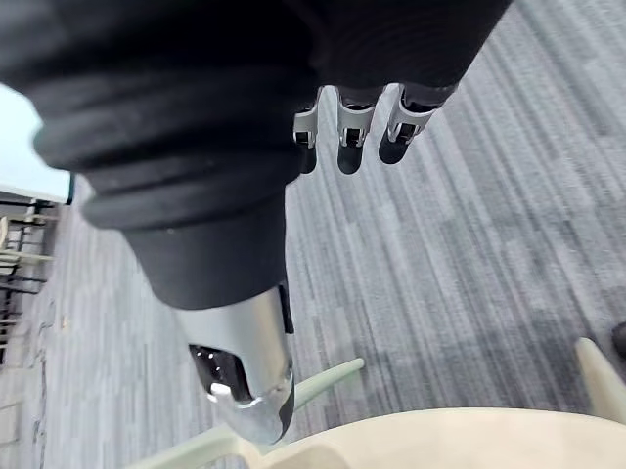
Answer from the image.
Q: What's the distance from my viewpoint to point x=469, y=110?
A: ~0.68m
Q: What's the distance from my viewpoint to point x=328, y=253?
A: ~0.89m
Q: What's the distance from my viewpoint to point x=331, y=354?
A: ~0.83m
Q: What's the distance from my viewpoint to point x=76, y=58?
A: ~0.04m
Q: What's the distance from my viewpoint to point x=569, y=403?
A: ~0.49m
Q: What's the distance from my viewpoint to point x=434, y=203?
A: ~0.70m
